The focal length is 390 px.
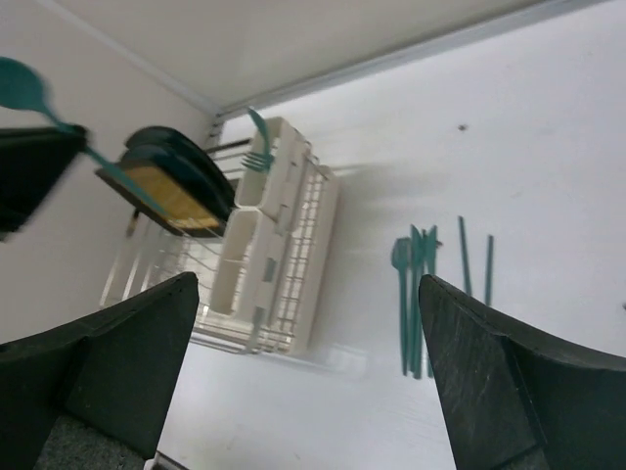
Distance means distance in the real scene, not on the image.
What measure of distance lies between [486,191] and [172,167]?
1.440 ft

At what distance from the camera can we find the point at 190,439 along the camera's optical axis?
2.099 ft

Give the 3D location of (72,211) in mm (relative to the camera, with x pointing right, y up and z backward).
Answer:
(-488, 40, -746)

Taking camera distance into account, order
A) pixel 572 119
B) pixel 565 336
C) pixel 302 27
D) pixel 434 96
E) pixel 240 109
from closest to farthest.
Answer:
pixel 565 336 → pixel 572 119 → pixel 434 96 → pixel 302 27 → pixel 240 109

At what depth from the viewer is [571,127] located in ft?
1.450

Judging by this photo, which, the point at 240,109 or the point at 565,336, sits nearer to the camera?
the point at 565,336

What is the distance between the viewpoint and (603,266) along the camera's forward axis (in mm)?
380

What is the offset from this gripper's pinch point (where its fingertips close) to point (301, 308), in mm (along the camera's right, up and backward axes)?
(-22, -87, -382)

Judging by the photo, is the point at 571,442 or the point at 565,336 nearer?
the point at 571,442

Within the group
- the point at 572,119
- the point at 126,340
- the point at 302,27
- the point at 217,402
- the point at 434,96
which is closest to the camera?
the point at 126,340

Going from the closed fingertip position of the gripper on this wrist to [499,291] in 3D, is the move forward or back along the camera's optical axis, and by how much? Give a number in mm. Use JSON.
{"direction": "forward", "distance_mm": 281}

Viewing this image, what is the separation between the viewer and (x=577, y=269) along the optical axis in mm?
392

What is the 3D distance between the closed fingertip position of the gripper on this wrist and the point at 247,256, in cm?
33.2

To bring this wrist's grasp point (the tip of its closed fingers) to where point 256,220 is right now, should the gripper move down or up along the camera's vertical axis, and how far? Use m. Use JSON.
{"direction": "up", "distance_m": 0.033}

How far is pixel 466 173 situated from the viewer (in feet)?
1.649

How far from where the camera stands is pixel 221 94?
0.940m

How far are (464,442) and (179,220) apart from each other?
26.39 inches

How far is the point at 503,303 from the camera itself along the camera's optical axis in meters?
0.424

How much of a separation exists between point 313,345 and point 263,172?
0.257m

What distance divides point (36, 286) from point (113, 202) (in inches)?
8.42

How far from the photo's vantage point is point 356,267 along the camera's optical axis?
556 millimetres

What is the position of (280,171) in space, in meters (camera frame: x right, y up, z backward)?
(-0.051, 0.075, -0.476)

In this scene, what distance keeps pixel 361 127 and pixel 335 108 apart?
0.085 meters

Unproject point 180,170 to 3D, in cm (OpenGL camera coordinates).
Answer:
(-21.2, 9.2, -57.5)

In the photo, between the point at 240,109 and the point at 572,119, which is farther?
the point at 240,109

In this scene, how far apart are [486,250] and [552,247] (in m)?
0.068

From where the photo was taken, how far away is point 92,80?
78.0 cm
